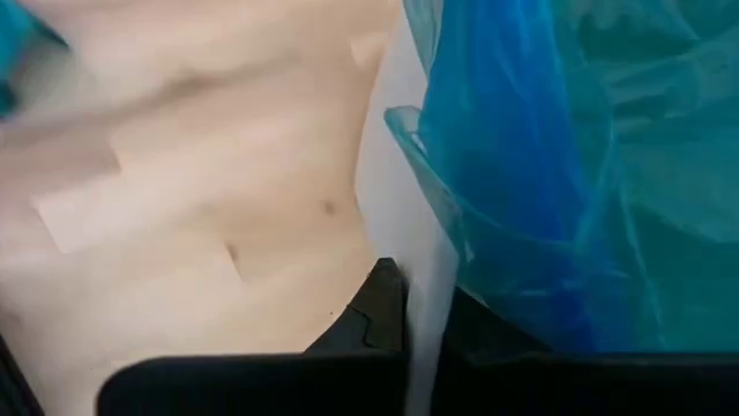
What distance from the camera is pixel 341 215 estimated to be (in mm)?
354

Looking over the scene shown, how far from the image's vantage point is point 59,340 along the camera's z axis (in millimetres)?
289

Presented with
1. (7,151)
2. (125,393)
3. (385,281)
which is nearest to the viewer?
(125,393)

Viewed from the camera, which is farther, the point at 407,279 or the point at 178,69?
the point at 178,69

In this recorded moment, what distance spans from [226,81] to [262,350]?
239 millimetres

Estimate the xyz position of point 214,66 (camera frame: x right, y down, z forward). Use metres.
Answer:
(-0.136, -0.125, 0.319)

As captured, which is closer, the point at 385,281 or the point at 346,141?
the point at 385,281

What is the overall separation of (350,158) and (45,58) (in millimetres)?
250

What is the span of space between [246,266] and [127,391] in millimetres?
309

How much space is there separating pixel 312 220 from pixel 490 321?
28.9 cm

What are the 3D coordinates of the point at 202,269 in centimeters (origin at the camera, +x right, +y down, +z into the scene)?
(-14.6, 4.9, 31.9)

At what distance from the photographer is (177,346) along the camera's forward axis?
1.031 feet

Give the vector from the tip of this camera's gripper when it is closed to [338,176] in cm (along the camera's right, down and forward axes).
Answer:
(-4.2, -5.3, 24.3)

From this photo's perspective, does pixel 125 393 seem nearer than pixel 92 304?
Yes

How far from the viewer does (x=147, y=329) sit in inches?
12.10

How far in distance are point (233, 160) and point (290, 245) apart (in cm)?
9.0

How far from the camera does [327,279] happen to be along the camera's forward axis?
1.152 feet

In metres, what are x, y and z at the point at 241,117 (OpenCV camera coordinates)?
(-0.114, -0.083, 0.326)

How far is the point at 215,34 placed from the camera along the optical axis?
1.044 feet

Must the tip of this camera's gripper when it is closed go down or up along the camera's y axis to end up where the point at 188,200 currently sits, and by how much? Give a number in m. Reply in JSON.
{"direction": "up", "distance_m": 0.029}

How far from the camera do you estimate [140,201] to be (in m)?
0.304

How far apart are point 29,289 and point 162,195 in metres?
0.117

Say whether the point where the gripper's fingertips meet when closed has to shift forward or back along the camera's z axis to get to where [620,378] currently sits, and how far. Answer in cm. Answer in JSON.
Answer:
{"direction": "back", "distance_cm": 7.4}

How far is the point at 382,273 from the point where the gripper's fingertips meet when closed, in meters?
0.020

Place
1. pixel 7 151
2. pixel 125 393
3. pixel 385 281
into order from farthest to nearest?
pixel 7 151, pixel 385 281, pixel 125 393

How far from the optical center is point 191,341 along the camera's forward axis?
1.041 feet

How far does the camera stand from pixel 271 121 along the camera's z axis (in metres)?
0.333
